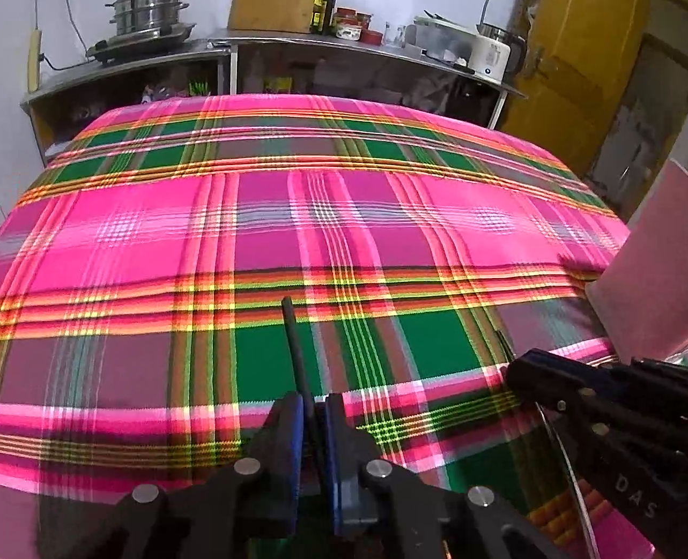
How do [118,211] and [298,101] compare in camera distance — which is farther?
[298,101]

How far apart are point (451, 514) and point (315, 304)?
4.45 inches

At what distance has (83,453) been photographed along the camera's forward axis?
8.4 centimetres

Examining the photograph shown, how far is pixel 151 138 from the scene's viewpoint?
263mm

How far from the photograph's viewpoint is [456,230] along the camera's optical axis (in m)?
0.223

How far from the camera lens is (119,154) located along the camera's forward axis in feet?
0.770

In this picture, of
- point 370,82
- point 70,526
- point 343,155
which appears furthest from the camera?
point 370,82

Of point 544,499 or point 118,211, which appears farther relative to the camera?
point 118,211

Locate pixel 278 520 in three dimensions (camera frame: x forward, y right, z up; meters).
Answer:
(0.059, -0.014, -0.054)

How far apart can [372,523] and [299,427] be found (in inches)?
1.61

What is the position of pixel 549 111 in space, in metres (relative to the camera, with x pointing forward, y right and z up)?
(1.220, 1.003, 0.845)

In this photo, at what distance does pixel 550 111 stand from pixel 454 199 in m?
1.548

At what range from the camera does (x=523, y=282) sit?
203 mm

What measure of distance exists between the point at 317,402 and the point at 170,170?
0.676 feet

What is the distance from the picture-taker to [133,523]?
4.5 cm

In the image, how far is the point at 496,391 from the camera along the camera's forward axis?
14.3 centimetres

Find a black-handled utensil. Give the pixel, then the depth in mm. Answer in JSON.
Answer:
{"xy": [295, 346], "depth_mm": 137}

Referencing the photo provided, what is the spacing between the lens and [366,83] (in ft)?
4.160
